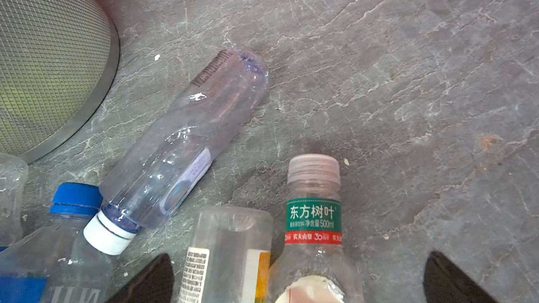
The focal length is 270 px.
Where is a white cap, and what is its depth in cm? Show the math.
Location: (107, 237)
Endpoints: (88, 222), (125, 247)
Apparent size = √((125 − 88)² + (247 − 222)²) = 45 px
Actual size ≈ 3.2 cm
Depth = focal length × actual size ÷ apparent size = 270 × 3.2 ÷ 45 = 19.2 cm
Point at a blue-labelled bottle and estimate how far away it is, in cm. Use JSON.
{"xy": [146, 188], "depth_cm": 19.5}
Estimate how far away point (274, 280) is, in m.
0.164
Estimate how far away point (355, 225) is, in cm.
22.1
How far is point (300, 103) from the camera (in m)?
0.268
